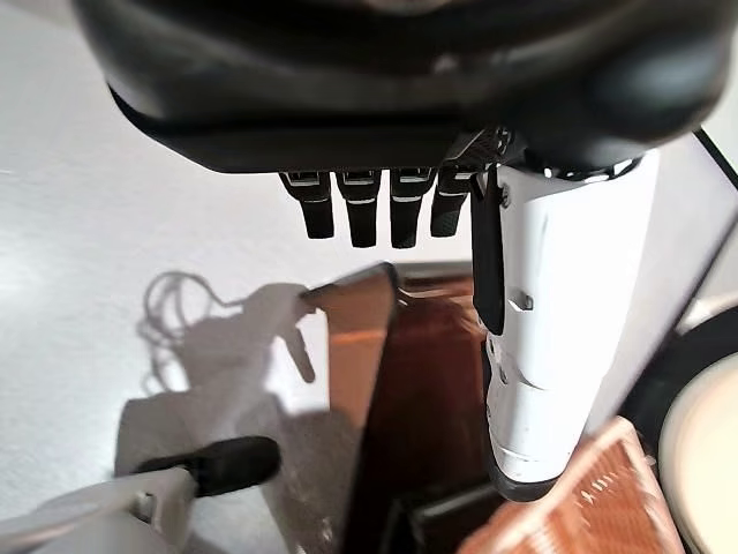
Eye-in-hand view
Question: How far into the scene is the spot at 67,199, counting from the camera? Round it. Reply in plain English.
Answer: The distance from the camera to the spot at 67,199 is 50 centimeters.

Question: Please tell me the depth of the spot at 190,351 as seen from the camera. Round it. Reply in plain English.
Answer: The spot at 190,351 is at a depth of 51 centimeters.

Question: Tell me how far into the scene the spot at 38,182 sits, measured from the camera. Round it. Reply in plain English.
Answer: Seen from the camera, the spot at 38,182 lies at a depth of 49 centimeters.

Question: please estimate depth for the spot at 310,298
Round it. Reply in plain English.
Answer: The depth of the spot at 310,298 is 60 centimeters.

Question: Estimate the distance from the camera to the spot at 37,392. Round it. Reply in plain English.
Answer: In this image, the depth of the spot at 37,392 is roughly 44 centimeters.

Question: If I'm looking through this camera, how far away is the spot at 332,472? Round it. Reply in plain English.
Answer: The distance between the lens and the spot at 332,472 is 54 centimeters.

